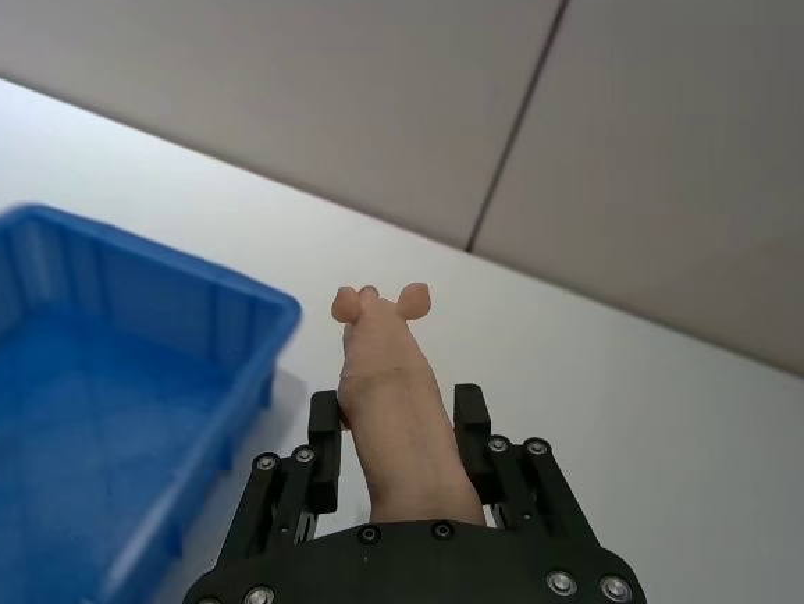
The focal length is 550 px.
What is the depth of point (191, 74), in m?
0.518
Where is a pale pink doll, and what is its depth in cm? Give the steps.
Location: (390, 388)
Endpoints: (345, 421), (441, 398)
Apparent size = sqrt((441 - 345)^2 + (421 - 398)^2) = 99 px
Actual size: about 2.9 cm
Depth = focal length * actual size / apparent size = 550 * 2.9 / 99 = 16.1 cm
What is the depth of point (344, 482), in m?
0.311
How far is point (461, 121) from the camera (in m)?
0.460
